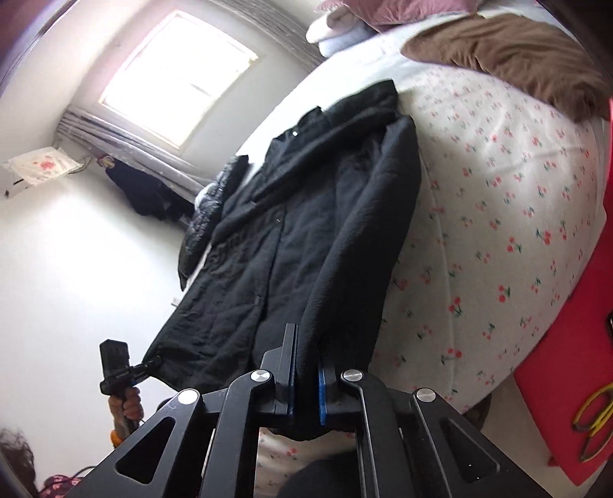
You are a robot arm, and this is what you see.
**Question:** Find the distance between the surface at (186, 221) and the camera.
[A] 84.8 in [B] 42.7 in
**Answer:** A

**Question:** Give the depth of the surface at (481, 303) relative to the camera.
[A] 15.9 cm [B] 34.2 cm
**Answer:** A

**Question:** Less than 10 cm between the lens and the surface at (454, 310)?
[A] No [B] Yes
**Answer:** A

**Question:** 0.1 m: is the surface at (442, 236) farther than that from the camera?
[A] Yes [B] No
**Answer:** A

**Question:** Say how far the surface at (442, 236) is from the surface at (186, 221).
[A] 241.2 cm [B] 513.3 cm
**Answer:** A

